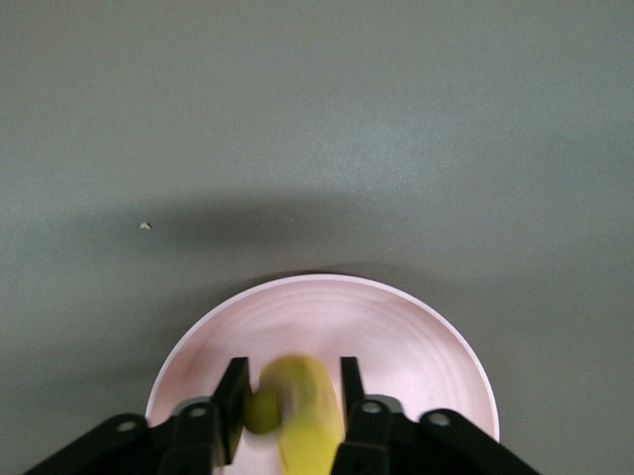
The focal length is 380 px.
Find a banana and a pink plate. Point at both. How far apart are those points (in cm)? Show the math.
Banana: pixel (293, 401), depth ~ 15.7 cm
Pink plate: pixel (329, 317), depth ~ 22.1 cm
Gap across the image ~ 2.7 cm
Depth gap = 22.1 - 15.7 = 6.4 cm
Straight-line distance = sqrt(gap across the image**2 + depth gap**2) = sqrt(2.7**2 + 6.4**2) = 6.9 cm
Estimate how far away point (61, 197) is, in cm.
21.9
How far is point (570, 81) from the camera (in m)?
0.22
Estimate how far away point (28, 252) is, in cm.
22.2
